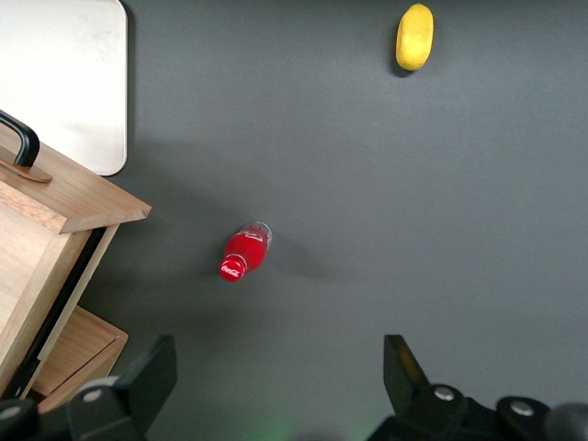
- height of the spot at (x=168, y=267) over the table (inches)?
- It's 0.0 inches up.
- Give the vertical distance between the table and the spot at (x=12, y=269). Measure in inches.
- Its height is 8.6 inches.
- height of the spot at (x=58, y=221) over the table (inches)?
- It's 12.7 inches up.
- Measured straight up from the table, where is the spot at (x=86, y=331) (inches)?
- It's 1.5 inches up.
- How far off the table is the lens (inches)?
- It's 22.7 inches up.
